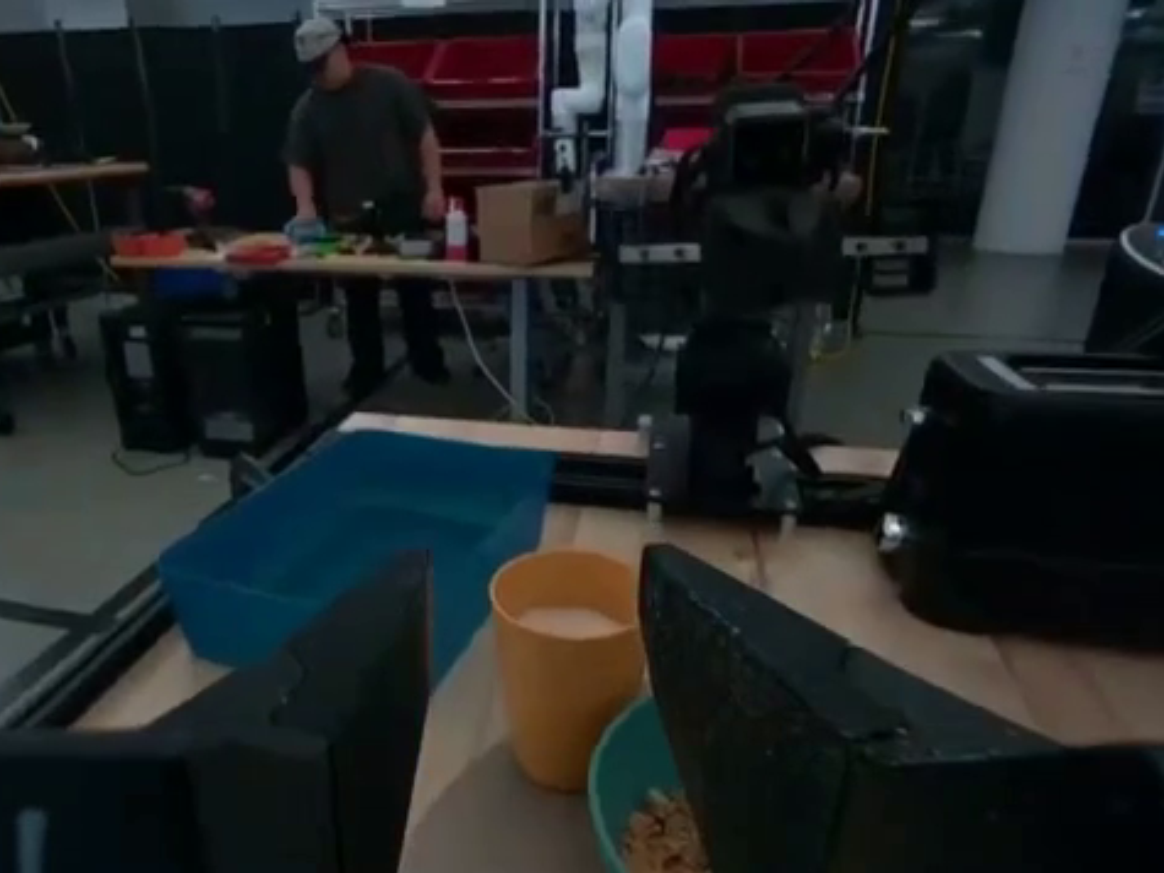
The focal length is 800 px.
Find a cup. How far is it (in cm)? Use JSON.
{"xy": [562, 592], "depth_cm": 40.8}
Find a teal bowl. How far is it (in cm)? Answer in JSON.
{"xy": [633, 761], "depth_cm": 34.3}
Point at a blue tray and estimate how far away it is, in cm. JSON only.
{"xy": [393, 491], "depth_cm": 70.9}
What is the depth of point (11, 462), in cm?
301.8
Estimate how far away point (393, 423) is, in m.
0.89
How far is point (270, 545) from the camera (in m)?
0.60
